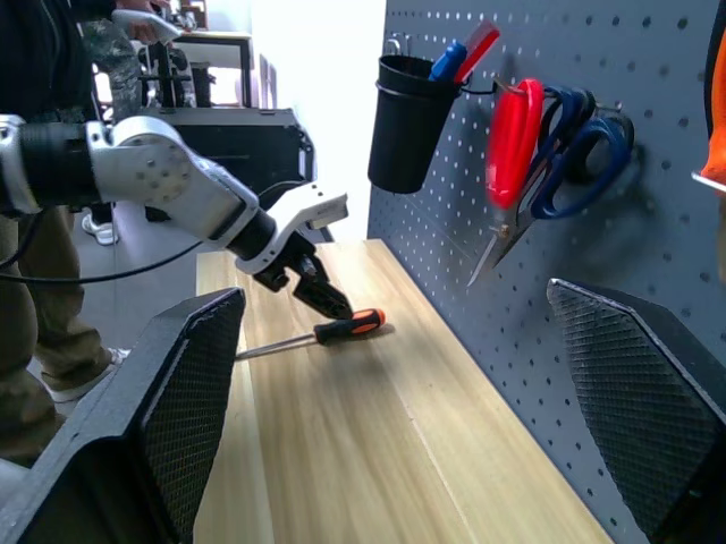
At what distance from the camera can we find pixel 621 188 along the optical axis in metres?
0.293

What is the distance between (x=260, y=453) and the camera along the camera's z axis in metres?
0.373

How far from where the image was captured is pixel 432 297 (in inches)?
23.60

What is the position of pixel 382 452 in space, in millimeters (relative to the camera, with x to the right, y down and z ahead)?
(22, 155, 379)

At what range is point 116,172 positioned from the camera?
314mm

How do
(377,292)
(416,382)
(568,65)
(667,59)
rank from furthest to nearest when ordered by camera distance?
(377,292) > (416,382) > (568,65) > (667,59)

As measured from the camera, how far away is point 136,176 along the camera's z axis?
12.60 inches

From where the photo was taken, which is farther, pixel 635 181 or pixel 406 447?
pixel 406 447

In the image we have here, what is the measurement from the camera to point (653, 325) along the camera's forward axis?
0.239 ft

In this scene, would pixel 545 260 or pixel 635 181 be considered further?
pixel 545 260

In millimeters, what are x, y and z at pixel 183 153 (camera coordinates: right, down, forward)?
(-127, -86, 328)

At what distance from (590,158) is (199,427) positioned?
29.1 centimetres

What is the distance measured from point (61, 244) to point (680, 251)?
1078mm

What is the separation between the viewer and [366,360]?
48.2 cm

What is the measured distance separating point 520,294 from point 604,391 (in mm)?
356

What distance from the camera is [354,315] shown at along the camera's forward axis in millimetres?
511
